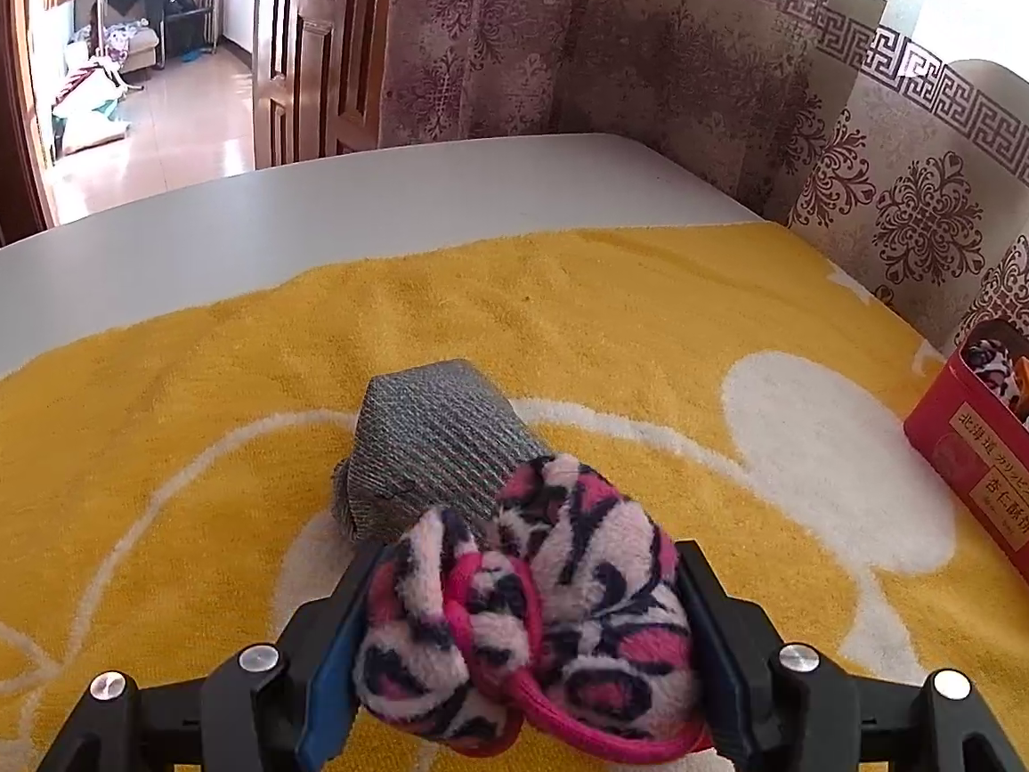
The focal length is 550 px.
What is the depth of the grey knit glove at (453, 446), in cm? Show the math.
Physical size ≈ 5.6 cm
Endpoints: (345, 459), (534, 437)
Apparent size = √((534 − 345)² + (459 − 437)²) = 190 px
Depth = focal length × physical size / apparent size = 550 × 5.6 / 190 = 16.2 cm
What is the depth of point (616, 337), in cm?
28.3
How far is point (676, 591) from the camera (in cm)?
9.6
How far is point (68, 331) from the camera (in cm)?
21.9
